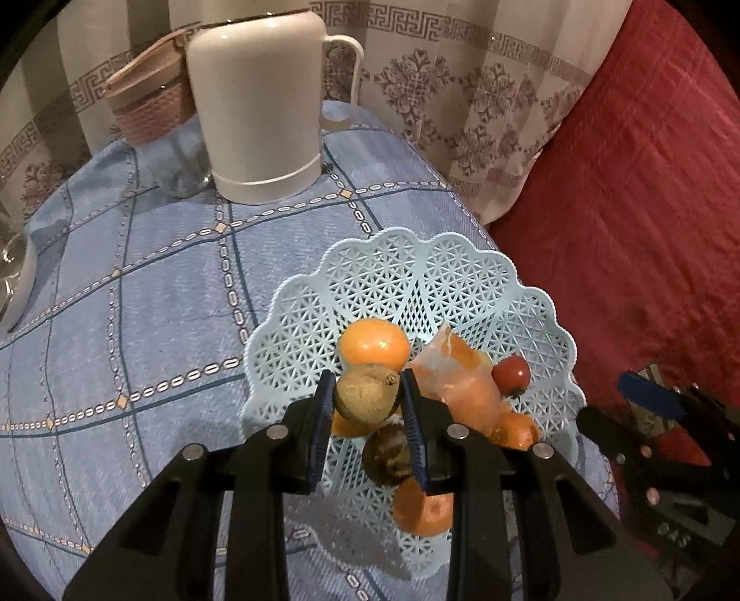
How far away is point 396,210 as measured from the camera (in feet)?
0.881

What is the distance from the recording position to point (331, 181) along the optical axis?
0.918ft

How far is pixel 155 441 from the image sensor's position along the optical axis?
0.150 m

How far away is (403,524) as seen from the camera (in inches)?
4.70

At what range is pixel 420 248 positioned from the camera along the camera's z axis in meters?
0.196

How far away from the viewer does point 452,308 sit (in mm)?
212

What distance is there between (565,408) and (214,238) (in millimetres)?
318

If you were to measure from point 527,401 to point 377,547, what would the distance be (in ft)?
0.474

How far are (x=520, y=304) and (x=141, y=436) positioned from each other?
0.307 meters

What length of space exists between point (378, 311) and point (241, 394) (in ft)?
0.377

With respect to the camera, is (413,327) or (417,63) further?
(417,63)

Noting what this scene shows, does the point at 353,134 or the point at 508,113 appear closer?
the point at 353,134

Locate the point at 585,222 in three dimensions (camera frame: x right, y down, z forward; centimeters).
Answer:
(67.4, -25.4, 65.9)

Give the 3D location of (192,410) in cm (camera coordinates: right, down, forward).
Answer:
(-12.5, 7.6, 16.6)

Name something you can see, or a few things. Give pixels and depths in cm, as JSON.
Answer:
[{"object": "white thermos jug", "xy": [257, 101], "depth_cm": 16.8}, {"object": "brown-green pear", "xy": [366, 398], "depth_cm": 10.9}, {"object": "pink lid", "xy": [154, 124], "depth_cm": 15.6}, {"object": "red tomato", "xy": [511, 373], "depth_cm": 17.2}, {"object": "dark fruit", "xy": [387, 455], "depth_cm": 15.0}, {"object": "pale blue lattice basket", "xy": [416, 273], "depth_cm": 20.5}]

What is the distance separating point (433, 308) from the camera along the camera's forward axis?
214 mm

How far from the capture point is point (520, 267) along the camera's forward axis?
37.14 inches

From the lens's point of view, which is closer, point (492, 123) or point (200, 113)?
point (200, 113)
